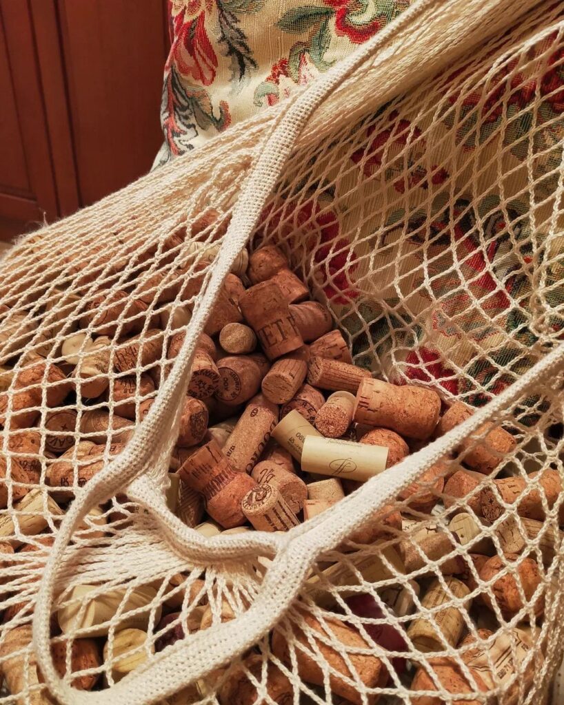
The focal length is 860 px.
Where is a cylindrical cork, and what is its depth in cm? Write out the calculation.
Location: (217, 485)
Edges: (197, 450), (241, 524)
Span in the image = √((241 - 197)² + (524 - 450)²) = 86 px
True span ≈ 4.4 cm
Depth = focal length × true span / span in the image = 860 × 4.4 / 86 = 44.0 cm
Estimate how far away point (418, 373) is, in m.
0.50
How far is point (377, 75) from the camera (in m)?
0.46
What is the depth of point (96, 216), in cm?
50.0
